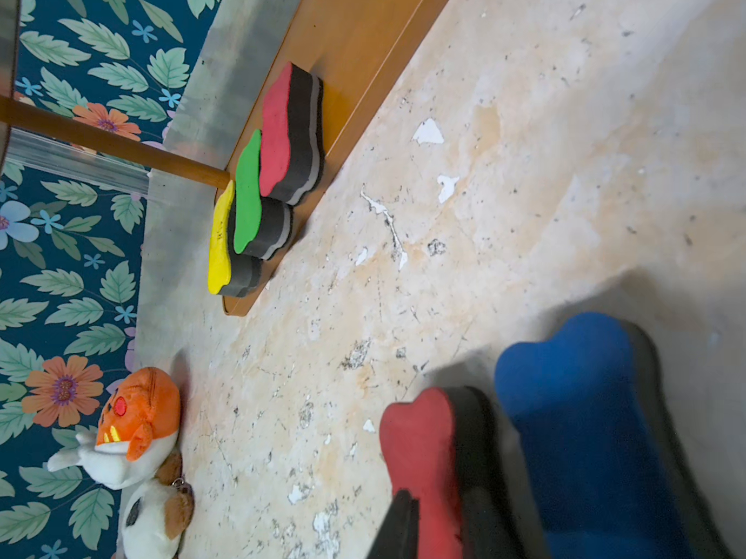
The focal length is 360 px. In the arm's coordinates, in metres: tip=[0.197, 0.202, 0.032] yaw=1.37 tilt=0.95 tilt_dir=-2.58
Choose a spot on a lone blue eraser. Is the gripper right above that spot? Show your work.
Lone blue eraser: at (579, 423)
Where the gripper would land: (431, 507)
Offset right in the image ≈ 0.038 m
Offset up in the image ≈ 0.023 m
Image right, in the arm's axes = (cos(yaw), sin(yaw)) = (cos(1.37), sin(1.37)) = (0.199, 0.980)
Image up, in the arm's axes = (-sin(yaw), cos(yaw)) = (-0.980, 0.199)
Move = offset right × image right + offset up × image up = 0.038 × (0.199, 0.980) + 0.023 × (-0.980, 0.199) = (-0.015, 0.042) m
New position = tip + move = (0.197, 0.202) + (-0.015, 0.042) = (0.182, 0.244) m
Distance to move = √((-0.015)² + 0.042²) = 0.045 m
Lined up (within 0.02 m)? 0.045 ≥ 0.02, so no
